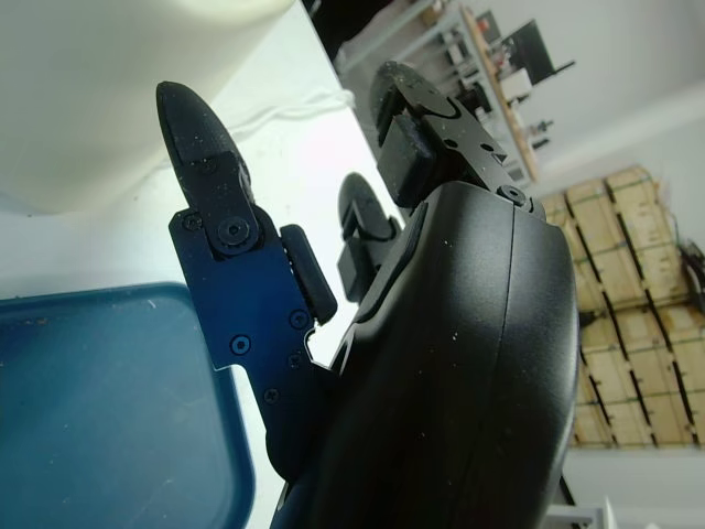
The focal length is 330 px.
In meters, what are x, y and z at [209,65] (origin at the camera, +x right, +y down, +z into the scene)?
(-0.052, -0.076, 0.130)

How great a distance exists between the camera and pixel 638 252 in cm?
201.3

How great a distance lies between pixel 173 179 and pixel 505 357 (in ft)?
0.830

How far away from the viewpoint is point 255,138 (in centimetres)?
32.6

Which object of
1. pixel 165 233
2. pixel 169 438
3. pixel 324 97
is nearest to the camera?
pixel 169 438

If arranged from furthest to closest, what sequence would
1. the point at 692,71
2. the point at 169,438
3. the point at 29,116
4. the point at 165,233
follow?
the point at 692,71 > the point at 165,233 > the point at 169,438 > the point at 29,116

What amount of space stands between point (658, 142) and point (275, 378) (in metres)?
2.994

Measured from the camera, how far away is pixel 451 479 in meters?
0.052

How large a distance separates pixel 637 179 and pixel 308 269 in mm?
2636

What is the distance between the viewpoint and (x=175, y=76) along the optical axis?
0.121 m

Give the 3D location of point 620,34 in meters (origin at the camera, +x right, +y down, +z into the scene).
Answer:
(1.833, -1.464, 2.093)

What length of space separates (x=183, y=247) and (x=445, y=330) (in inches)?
2.38

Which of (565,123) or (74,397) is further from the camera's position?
(565,123)

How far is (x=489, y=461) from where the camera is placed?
54 millimetres

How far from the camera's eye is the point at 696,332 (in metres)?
1.885

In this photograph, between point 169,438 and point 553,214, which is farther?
point 553,214

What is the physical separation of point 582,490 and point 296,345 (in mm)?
3576

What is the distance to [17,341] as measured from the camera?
0.152 metres

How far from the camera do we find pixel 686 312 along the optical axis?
1.918 m

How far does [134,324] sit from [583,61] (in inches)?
119.52

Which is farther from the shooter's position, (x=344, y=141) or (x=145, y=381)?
(x=344, y=141)

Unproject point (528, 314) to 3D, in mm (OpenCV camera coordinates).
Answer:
(37, 11, 65)

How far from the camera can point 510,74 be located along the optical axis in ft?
7.359
